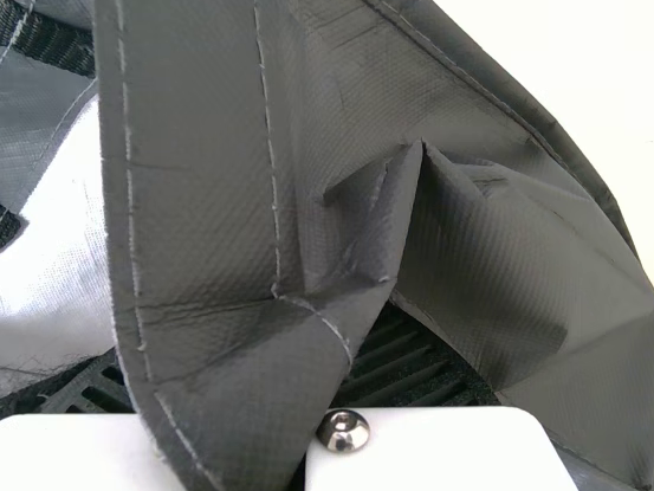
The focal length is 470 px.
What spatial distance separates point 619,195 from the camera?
1.232 ft

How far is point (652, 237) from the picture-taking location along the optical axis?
13.53 inches

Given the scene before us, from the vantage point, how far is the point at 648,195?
1.174ft

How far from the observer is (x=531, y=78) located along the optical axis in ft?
1.15
